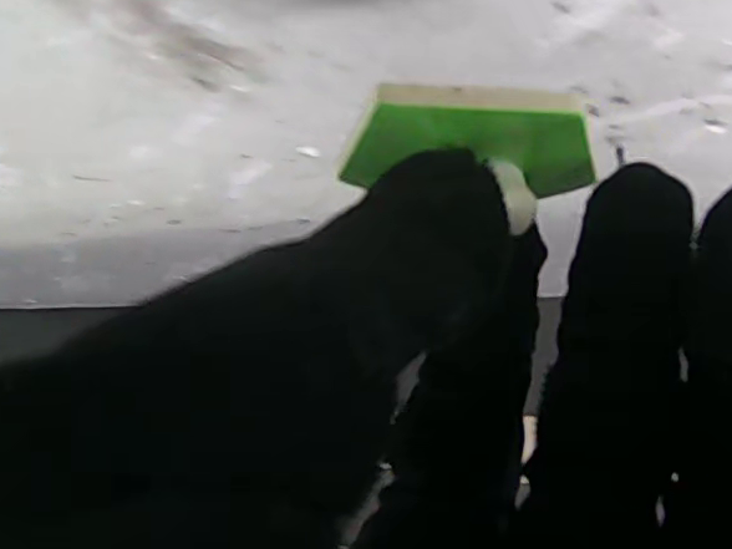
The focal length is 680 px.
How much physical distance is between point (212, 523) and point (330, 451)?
1.2cm

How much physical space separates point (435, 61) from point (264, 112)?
0.064m

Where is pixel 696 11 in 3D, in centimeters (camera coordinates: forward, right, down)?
(13.7, 7.2, -5.8)

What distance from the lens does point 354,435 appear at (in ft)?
0.224

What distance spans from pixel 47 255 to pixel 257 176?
21.7 cm

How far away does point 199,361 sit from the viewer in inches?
2.60

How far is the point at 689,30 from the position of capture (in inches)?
5.68

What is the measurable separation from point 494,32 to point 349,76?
0.045 m

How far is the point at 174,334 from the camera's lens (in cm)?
6.8

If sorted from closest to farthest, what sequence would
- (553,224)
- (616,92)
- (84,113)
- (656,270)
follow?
(656,270)
(616,92)
(84,113)
(553,224)

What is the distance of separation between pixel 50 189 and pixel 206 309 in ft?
0.899

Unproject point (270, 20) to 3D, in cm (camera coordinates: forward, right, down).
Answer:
(17.1, -2.1, -6.1)

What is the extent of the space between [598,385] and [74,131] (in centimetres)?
20.8

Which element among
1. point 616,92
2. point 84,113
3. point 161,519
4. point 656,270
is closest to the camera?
point 161,519

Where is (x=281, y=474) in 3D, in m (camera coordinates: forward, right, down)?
(0.064, -0.007, 0.018)

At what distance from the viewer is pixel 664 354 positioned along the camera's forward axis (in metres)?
0.102

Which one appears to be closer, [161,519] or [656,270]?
[161,519]

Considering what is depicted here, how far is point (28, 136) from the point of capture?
264 millimetres

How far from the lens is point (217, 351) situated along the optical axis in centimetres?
6.6

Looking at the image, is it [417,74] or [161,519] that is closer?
[161,519]

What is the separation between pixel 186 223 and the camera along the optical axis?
34.1cm

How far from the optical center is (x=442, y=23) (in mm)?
159

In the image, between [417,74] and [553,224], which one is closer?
[417,74]
